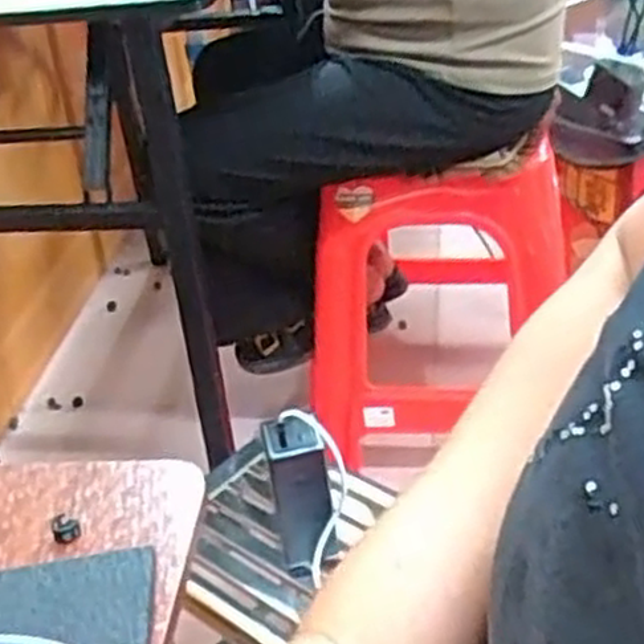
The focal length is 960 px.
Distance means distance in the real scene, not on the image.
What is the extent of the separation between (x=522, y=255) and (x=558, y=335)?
3.168 feet

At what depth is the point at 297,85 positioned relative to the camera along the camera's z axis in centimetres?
120.7

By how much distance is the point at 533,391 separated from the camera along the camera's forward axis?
0.377 m

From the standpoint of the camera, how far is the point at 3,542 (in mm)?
611

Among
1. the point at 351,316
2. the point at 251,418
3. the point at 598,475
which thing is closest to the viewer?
the point at 598,475

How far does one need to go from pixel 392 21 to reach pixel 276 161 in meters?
0.231

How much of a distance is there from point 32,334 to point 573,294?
1.516m

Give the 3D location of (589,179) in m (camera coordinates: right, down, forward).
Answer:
(0.481, -0.258, 1.727)

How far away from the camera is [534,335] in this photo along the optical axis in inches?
15.62

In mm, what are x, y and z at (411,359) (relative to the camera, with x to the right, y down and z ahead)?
(160, 66, 1739)

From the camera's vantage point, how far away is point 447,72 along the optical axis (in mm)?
1176

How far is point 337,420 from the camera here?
1335 mm

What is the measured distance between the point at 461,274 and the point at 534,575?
4.720 ft

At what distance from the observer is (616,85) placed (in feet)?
5.667

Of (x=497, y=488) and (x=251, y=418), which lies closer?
(x=497, y=488)

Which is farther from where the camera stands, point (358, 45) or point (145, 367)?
point (145, 367)

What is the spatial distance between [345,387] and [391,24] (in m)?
0.489

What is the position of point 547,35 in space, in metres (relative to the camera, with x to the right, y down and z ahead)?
(0.289, -0.366, 1.205)

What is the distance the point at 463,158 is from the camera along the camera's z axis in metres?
1.212

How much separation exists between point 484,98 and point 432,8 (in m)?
0.129

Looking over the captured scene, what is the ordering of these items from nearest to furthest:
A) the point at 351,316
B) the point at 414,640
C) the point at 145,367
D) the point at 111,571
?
the point at 414,640 < the point at 111,571 < the point at 351,316 < the point at 145,367

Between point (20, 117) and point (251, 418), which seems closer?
point (251, 418)

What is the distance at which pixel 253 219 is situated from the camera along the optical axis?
124.4 centimetres
